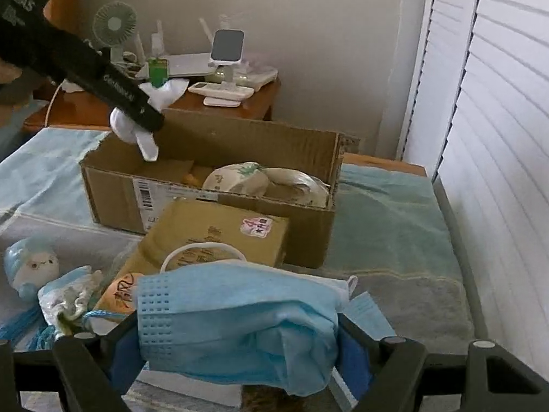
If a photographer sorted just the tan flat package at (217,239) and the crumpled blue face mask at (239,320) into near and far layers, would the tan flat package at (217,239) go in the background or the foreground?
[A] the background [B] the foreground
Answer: [A]
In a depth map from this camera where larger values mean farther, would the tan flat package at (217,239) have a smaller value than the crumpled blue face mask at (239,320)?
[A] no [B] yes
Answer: [A]
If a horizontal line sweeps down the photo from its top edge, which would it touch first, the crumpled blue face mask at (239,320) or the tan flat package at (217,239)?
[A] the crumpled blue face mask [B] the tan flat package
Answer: [B]
